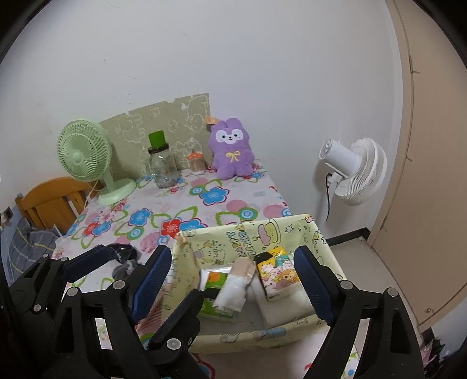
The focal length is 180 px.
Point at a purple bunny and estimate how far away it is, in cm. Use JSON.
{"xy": [231, 148], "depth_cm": 55.5}
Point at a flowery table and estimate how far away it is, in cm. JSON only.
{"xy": [204, 210], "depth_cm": 45.2}
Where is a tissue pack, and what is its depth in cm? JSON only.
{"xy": [277, 272], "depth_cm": 21.9}
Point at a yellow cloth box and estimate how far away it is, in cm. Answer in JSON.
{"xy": [292, 233], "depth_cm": 25.6}
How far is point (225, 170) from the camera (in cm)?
56.1
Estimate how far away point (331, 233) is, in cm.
105.9
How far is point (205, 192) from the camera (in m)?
0.52
